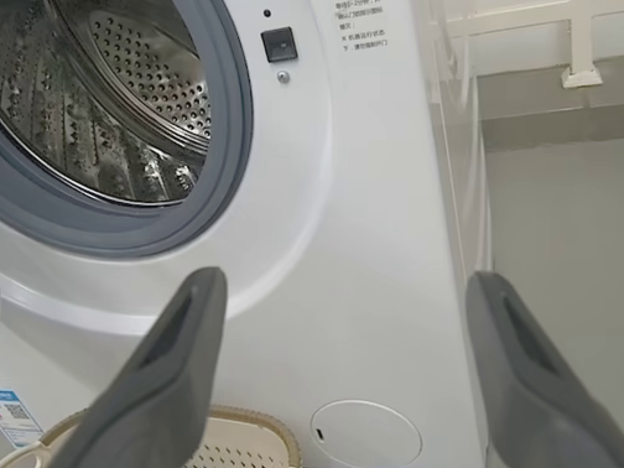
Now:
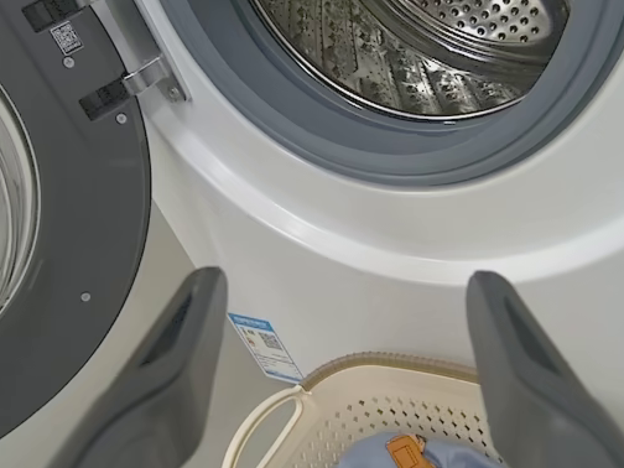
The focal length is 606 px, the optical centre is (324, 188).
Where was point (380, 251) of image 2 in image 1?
[109, 316]
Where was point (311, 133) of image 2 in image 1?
[41, 220]
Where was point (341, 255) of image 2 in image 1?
[74, 322]
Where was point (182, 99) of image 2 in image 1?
out of view
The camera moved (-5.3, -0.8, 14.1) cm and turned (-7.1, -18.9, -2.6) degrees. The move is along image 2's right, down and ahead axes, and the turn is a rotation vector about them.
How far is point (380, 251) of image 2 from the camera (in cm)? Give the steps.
In image 1: (109, 316)
Lens distortion: small
Corrected for the turn = (109, 316) rotated by (7.1, 18.9, 2.6) degrees = (316, 229)
Parallax in x = 316 - 380 = -64 px
Pixels from centre = 316 - 324 = -8 px
Depth = (focal length * move right - pixels from centre * move ahead) / parallax = (606 * (-5.3) - (-8) * 14.1) / (-64) = (-3211.8 - (-112.8)) / (-64) = -3099 / (-64) = 48.4 cm
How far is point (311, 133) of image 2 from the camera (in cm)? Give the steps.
In image 1: (41, 220)
Lens distortion: small
Corrected for the turn = (41, 220) rotated by (7.1, 18.9, 2.6) degrees = (259, 137)
Parallax in x = 259 - 311 = -52 px
Pixels from centre = 259 - 324 = -65 px
Depth = (focal length * move right - pixels from centre * move ahead) / parallax = (606 * (-5.3) - (-65) * 14.1) / (-52) = (-3211.8 - (-916.5)) / (-52) = -2295.3 / (-52) = 44.1 cm
